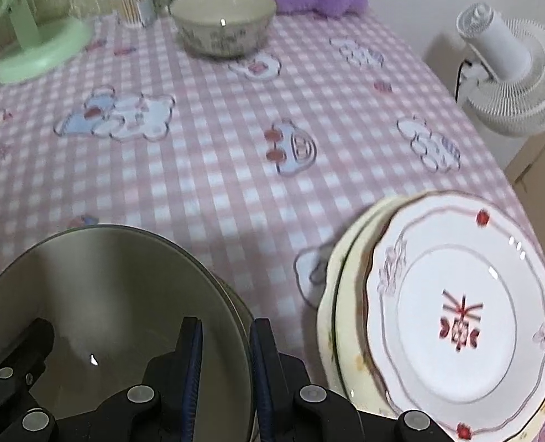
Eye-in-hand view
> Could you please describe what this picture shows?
A black gripper is over a table with a checked, patterned cloth, with a large plain bowl-like object close to the camera, stacked plates on the right, and a small bowl and part of a fan farther back.
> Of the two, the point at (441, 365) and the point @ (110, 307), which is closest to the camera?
point @ (110, 307)
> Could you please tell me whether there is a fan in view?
Yes, part of a fan is visible in the top right corner.
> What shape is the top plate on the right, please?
The top plate is round.
